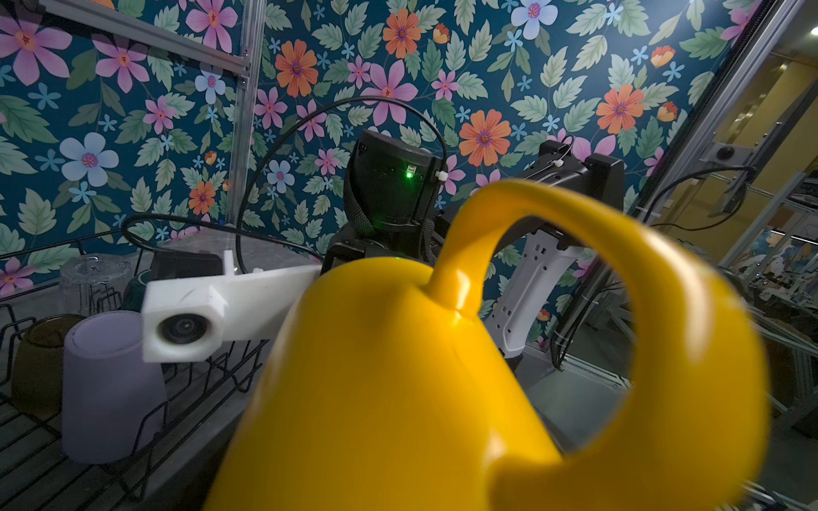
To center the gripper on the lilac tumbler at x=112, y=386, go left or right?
In the photo, the lilac tumbler at x=112, y=386 is found to the left of the gripper.
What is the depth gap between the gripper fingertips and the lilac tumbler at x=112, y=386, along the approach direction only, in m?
In the gripper's forward direction, the gap from the tips to the lilac tumbler at x=112, y=386 measures 0.128 m.
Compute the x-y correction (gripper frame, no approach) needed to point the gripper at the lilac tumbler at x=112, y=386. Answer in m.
The in-plane displacement from the gripper axis to the lilac tumbler at x=112, y=386 amounts to 0.258 m to the left and 0.129 m down.
